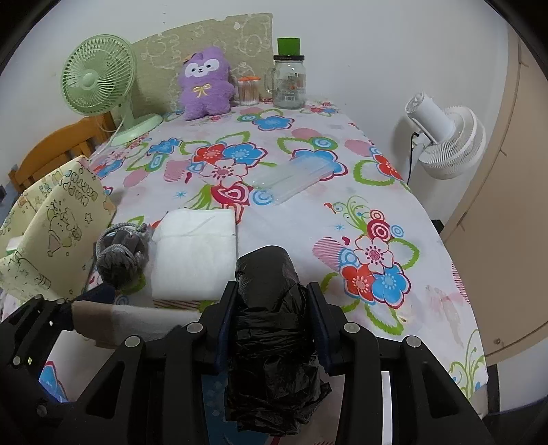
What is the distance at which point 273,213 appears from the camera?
0.214 meters

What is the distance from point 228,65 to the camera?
406mm

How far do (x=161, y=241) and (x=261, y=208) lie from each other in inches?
4.19

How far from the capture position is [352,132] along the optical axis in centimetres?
35.3

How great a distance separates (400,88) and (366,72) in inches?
5.56

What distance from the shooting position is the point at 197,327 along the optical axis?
0.252ft

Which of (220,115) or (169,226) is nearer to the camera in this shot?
(169,226)

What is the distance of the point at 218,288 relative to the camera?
14.7 centimetres

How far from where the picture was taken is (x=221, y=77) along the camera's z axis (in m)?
0.399

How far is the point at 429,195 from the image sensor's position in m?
0.859

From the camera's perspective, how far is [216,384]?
0.113m

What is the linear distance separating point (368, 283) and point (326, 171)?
0.161 meters

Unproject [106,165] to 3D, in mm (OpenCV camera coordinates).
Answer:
(-364, -151, 339)

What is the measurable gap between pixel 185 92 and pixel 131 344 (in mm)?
543

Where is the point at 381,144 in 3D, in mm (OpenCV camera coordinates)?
(405, -337, 661)

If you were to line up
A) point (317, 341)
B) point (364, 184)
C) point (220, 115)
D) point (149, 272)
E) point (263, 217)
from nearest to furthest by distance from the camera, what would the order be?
point (317, 341) → point (149, 272) → point (263, 217) → point (364, 184) → point (220, 115)

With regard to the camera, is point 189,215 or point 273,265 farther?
point 189,215

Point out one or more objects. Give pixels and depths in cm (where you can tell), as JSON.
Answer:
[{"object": "bag", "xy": [57, 239]}, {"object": "pouch", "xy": [120, 252], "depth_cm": 14.6}, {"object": "glass jar", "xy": [288, 81]}, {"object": "white cloth", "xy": [195, 252], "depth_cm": 16.1}]
